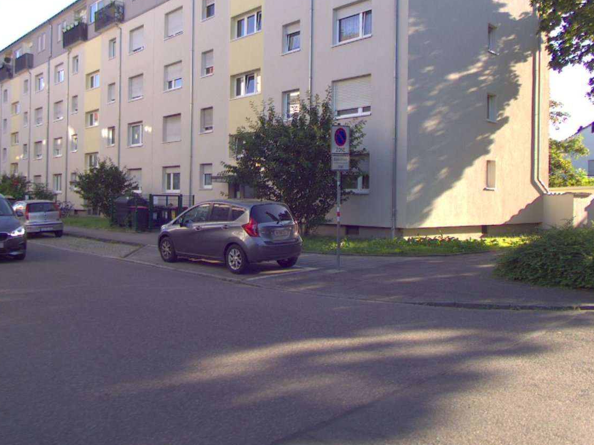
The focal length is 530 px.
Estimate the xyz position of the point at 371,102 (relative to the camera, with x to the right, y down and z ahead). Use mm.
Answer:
(2624, -4191, 19677)

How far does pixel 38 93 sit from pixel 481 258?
1523 inches

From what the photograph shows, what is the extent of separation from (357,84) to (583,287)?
458 inches

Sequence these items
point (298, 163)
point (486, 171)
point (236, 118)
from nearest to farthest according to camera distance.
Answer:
1. point (298, 163)
2. point (486, 171)
3. point (236, 118)

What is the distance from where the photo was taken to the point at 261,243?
1074 centimetres

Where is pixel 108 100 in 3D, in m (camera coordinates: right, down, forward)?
(-12.24, -7.63, 32.73)

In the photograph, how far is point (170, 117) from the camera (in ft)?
92.9

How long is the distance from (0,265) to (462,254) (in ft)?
38.4

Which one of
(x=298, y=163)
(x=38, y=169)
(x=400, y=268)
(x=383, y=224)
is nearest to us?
(x=400, y=268)

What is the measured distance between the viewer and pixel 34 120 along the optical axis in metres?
41.6

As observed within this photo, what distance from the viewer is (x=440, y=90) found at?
65.2 ft

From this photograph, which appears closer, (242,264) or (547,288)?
(547,288)

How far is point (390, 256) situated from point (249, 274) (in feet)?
15.5

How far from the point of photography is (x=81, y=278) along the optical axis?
9358 millimetres

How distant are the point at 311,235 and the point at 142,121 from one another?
16.0m

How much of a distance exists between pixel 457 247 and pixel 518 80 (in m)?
12.3

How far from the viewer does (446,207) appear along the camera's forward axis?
2041 cm

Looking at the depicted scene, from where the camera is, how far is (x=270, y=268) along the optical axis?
11.6m

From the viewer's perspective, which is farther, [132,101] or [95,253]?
[132,101]

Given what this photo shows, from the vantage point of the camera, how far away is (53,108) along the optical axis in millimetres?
38747

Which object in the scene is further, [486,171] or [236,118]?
[236,118]

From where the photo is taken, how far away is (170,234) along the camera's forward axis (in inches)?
499

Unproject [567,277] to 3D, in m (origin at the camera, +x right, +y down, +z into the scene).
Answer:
(4.84, 0.94, 10.57)
